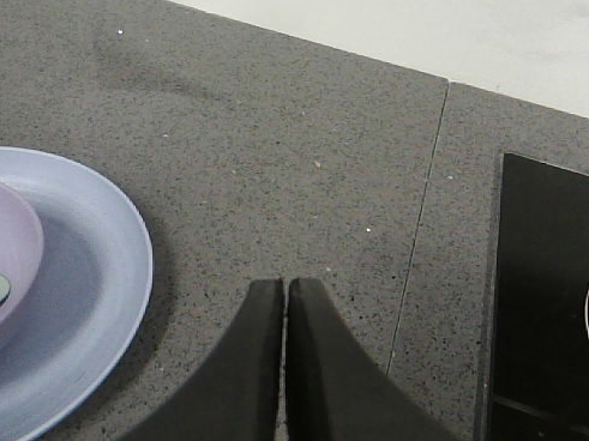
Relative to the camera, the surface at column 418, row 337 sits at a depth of three hundred eighty millimetres.
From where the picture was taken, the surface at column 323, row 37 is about six hundred five millimetres away.
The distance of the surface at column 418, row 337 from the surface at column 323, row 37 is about three hundred forty-nine millimetres.
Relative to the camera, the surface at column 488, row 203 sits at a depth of four hundred seventy-six millimetres.
